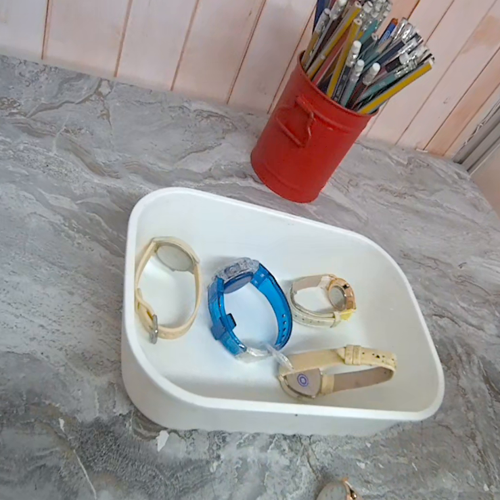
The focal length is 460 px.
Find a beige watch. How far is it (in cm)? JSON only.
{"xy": [331, 285], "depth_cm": 41.1}
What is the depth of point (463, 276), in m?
0.569
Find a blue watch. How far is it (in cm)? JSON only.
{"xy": [246, 270], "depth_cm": 35.7}
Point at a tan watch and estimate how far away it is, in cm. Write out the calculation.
Location: (304, 381)
Edge pixels: (279, 379), (396, 361)
Span in the image = sqrt((396 - 279)^2 + (379 - 361)^2) = 118 px
Physical span ≈ 8.7 cm
Depth = focal length * physical span / span in the image = 460 * 8.7 / 118 = 33.9 cm
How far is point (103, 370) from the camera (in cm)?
30.2
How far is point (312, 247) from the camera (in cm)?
39.5
